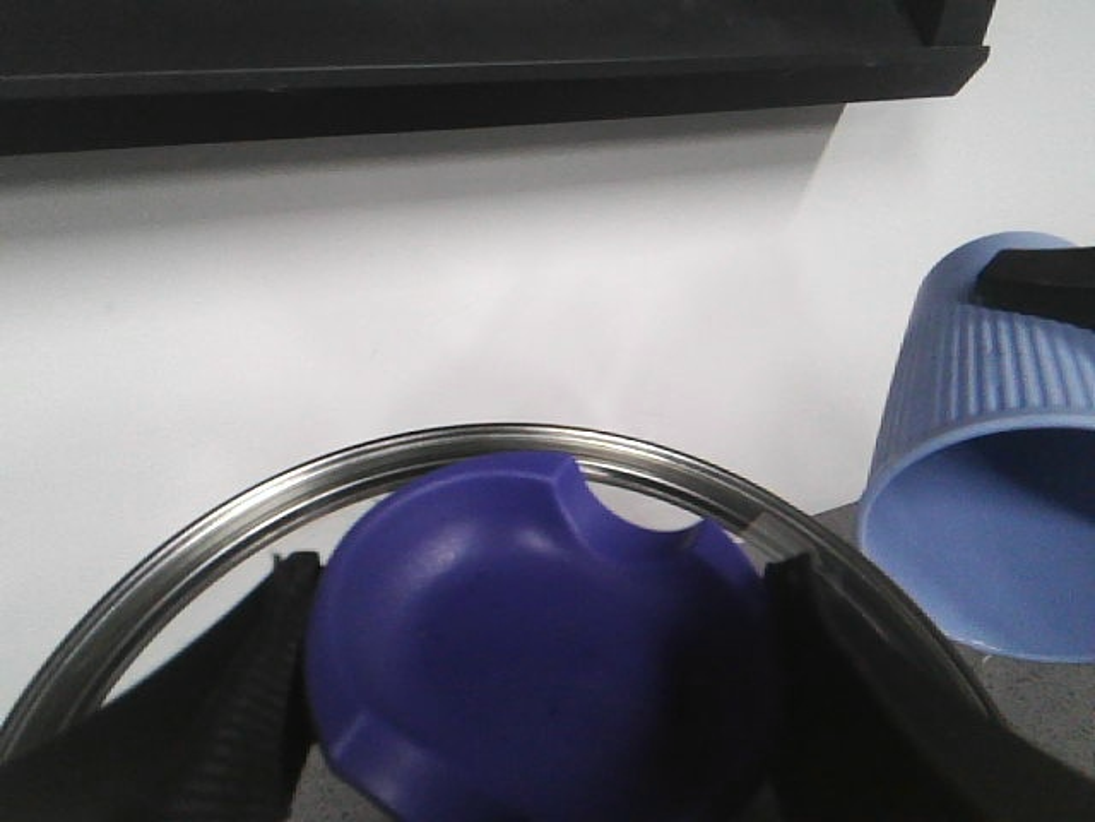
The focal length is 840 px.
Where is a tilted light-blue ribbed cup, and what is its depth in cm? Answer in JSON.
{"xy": [993, 464], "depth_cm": 25.9}
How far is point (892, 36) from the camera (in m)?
0.38
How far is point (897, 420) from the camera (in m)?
0.22
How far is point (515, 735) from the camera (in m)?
0.10
